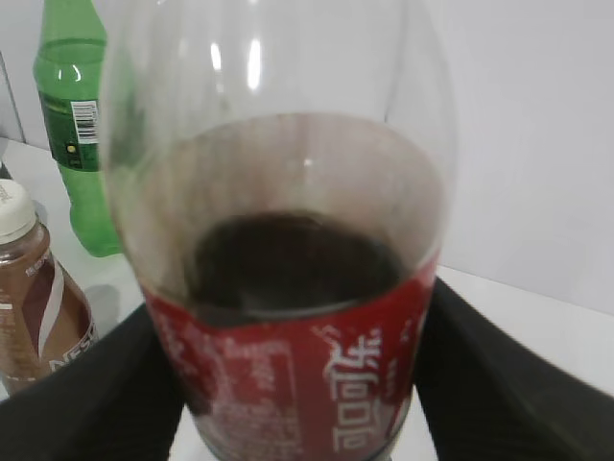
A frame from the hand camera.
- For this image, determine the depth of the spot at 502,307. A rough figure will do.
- 39 centimeters from the camera.
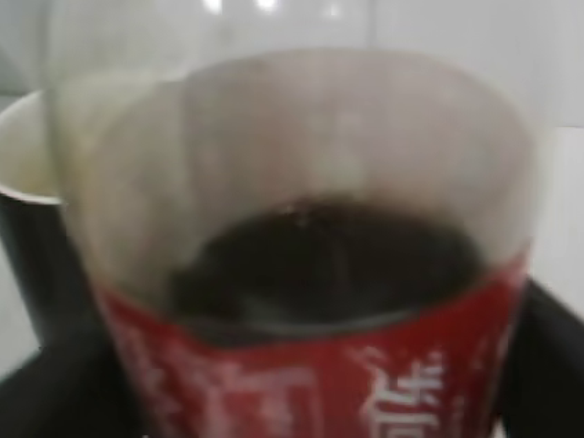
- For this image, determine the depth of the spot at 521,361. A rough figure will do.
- 9 centimeters from the camera.
